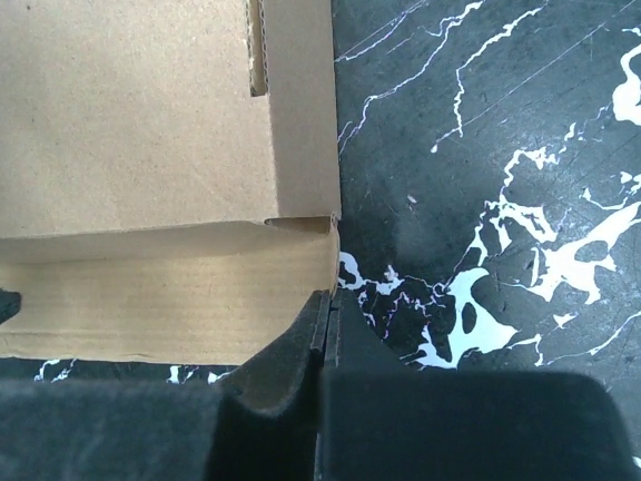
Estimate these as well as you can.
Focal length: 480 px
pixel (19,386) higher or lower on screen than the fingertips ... lower
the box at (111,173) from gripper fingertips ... 7.1 centimetres
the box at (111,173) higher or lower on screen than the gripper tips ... higher
